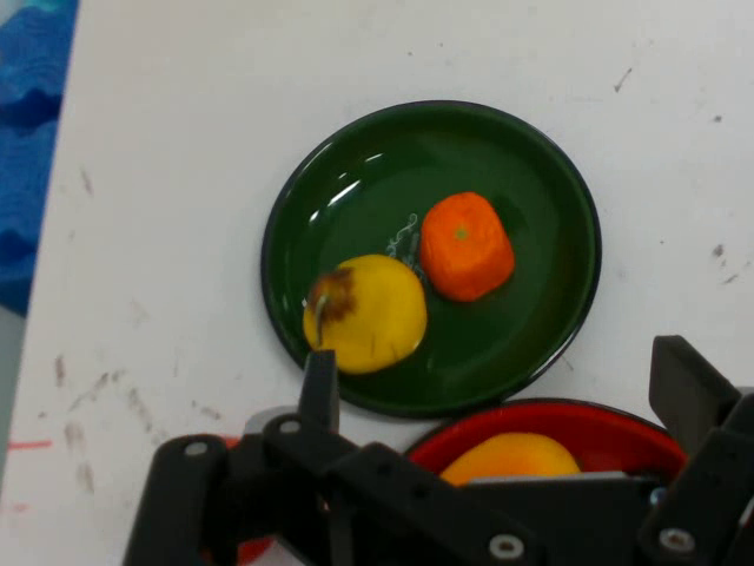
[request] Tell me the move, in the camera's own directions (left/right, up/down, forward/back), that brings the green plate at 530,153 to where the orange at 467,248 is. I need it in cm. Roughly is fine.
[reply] 5 to the left, then 7 down, then 5 back
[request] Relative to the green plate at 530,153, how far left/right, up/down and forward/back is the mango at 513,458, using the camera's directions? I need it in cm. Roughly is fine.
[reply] 3 to the left, then 18 down, then 11 back
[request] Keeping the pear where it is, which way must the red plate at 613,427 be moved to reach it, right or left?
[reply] left
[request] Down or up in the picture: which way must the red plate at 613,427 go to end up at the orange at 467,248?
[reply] up
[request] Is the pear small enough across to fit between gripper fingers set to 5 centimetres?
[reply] No
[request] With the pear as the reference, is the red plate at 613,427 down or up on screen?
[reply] down
